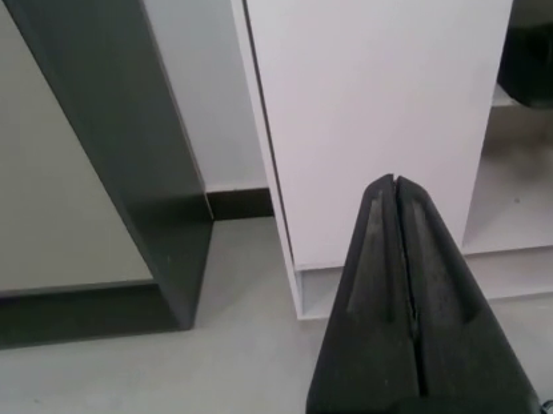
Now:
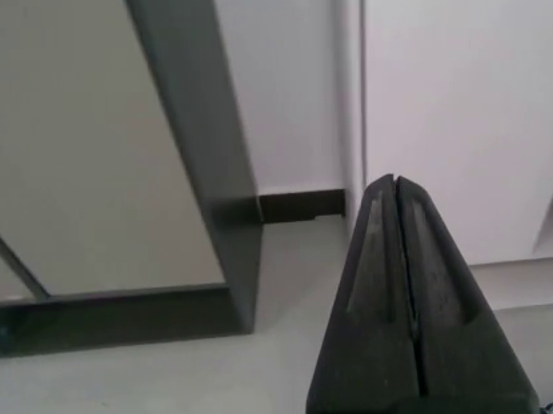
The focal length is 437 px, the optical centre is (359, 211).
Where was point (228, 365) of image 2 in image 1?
[163, 361]
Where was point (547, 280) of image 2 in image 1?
[485, 275]
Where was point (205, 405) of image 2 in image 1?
[137, 400]
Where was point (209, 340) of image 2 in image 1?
[147, 336]
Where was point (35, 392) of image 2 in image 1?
out of view
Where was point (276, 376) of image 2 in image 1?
[209, 371]
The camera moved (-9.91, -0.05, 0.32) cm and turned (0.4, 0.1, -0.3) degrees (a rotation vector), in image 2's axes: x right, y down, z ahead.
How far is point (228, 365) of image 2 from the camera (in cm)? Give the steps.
Same point in image 1: (163, 361)
Lens distortion: small
Corrected for the turn = (163, 361) rotated by (-0.4, -0.1, 0.3) degrees = (161, 364)
Parallax in x = 161 - 228 = -67 px
Pixels from centre = 161 - 359 = -198 px
Depth = (focal length * move right - pixels from centre * move ahead) / parallax = (437 * (-9.91) - (-198) * 0.32) / (-67) = (-4330.67 - (-63.36)) / (-67) = -4267.31 / (-67) = 63.7 cm
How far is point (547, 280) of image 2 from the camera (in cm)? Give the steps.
Same point in image 1: (485, 275)
Lens distortion: small
Corrected for the turn = (485, 275) rotated by (-0.4, -0.1, 0.3) degrees = (484, 279)
Parallax in x = 484 - 547 = -63 px
Pixels from centre = 484 - 359 = 125 px
Depth = (focal length * move right - pixels from centre * move ahead) / parallax = (437 * (-9.91) - 125 * 0.32) / (-63) = (-4330.67 - 40) / (-63) = -4370.67 / (-63) = 69.4 cm
